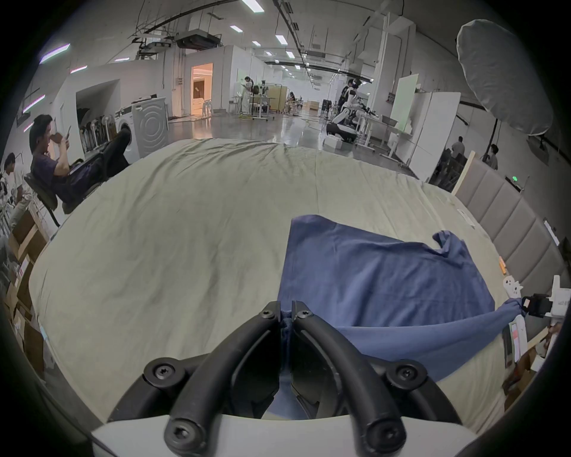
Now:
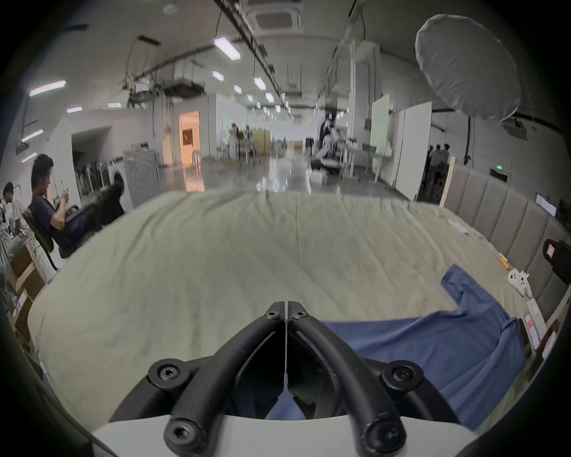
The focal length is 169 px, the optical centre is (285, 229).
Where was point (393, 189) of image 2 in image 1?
[406, 167]
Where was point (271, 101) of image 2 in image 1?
[291, 58]
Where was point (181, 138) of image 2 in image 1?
[192, 90]
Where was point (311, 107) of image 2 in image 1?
[333, 70]
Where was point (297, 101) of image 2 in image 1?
[319, 62]
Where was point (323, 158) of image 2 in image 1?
[339, 123]
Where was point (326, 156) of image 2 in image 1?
[343, 122]
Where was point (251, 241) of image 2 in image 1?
[271, 190]
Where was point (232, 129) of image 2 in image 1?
[246, 83]
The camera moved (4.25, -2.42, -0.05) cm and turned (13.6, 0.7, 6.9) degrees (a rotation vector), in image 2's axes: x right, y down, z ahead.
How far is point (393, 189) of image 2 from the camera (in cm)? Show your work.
Match in image 1: (406, 167)
Lens distortion: too large to triangulate
Depth ≈ 309.0 cm
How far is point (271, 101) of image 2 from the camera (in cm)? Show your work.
Match in image 1: (291, 58)
Lens distortion: too large to triangulate
Depth ≈ 587.6 cm
